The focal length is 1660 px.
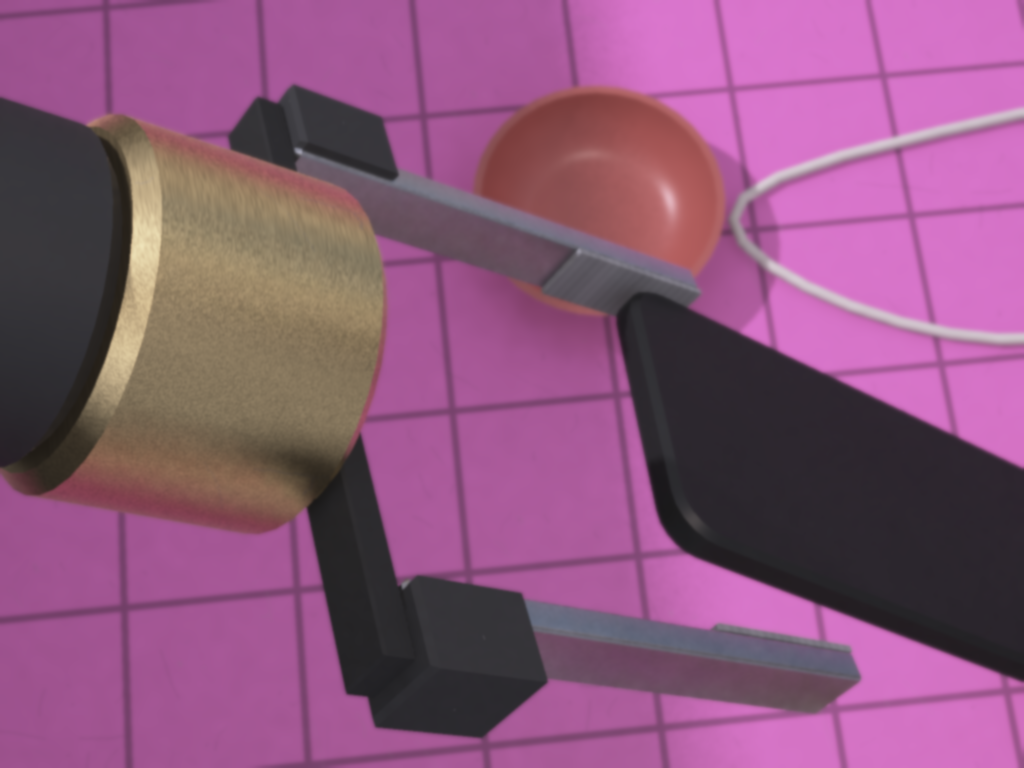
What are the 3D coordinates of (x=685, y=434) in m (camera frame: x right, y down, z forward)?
(0.035, 0.010, 0.331)

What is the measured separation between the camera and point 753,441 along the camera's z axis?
0.346 m

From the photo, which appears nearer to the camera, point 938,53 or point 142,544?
point 142,544

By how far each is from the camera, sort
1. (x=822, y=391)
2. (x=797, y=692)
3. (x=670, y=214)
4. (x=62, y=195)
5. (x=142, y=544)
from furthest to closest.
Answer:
(x=670, y=214), (x=142, y=544), (x=822, y=391), (x=797, y=692), (x=62, y=195)

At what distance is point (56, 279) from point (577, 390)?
1.244 feet

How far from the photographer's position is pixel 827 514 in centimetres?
34.5

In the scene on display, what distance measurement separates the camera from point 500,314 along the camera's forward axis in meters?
0.603

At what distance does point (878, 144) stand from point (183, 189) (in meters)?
0.431

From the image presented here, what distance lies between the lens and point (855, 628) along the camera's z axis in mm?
567

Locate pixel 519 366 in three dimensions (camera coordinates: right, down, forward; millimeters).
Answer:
(3, -6, 597)

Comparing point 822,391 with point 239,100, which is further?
point 239,100

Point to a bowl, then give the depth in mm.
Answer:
(608,175), 617 mm

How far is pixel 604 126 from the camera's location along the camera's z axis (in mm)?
616

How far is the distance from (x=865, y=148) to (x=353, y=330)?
16.19 inches

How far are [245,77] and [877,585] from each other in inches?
14.85

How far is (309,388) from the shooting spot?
0.809 ft

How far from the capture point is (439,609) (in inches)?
9.76

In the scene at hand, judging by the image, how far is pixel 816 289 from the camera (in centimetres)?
60.3
